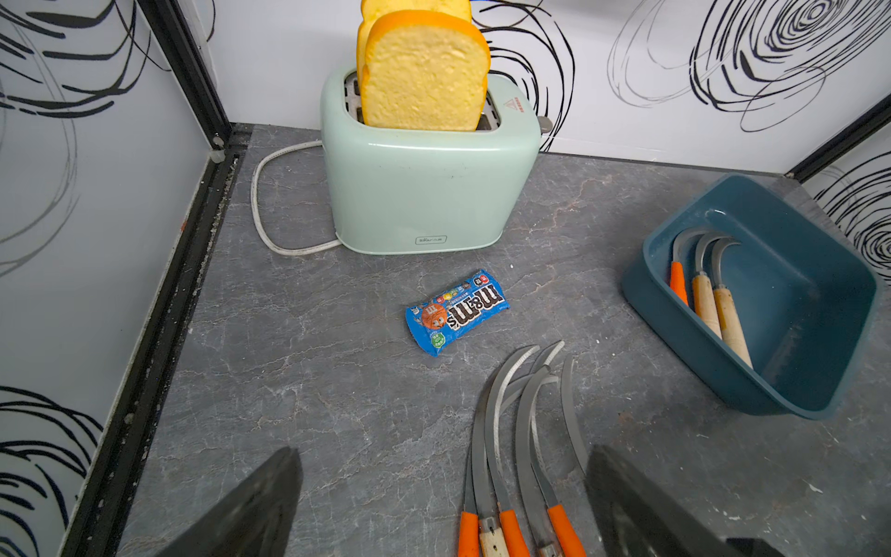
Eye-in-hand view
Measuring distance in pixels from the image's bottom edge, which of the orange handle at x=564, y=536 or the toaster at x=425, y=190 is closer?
the orange handle
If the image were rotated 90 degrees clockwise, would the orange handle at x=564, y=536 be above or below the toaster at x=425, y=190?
below
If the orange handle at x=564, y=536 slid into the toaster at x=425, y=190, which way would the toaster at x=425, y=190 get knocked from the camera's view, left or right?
left
